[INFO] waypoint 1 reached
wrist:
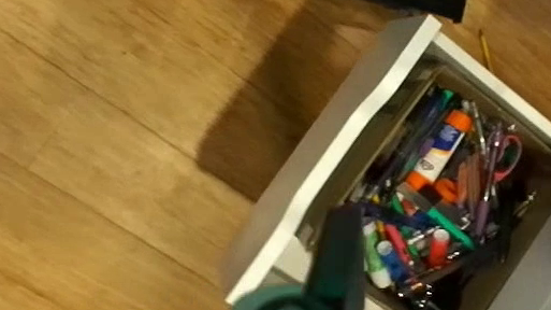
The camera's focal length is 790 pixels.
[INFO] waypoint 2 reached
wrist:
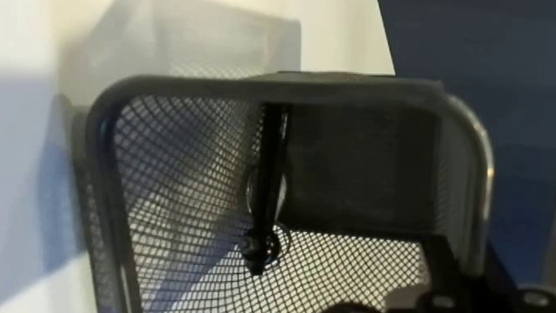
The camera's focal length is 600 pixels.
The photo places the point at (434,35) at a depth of 2.9 feet.
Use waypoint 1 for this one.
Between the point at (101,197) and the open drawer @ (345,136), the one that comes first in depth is the open drawer @ (345,136).
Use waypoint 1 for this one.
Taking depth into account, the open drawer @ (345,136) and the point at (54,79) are 1.8 feet apart.
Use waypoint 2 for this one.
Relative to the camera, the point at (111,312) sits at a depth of 0.6 feet.
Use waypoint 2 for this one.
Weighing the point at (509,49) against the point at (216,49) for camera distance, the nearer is the point at (216,49).
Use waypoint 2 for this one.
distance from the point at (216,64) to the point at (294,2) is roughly 0.2 feet
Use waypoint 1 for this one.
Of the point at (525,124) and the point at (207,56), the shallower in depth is the point at (525,124).
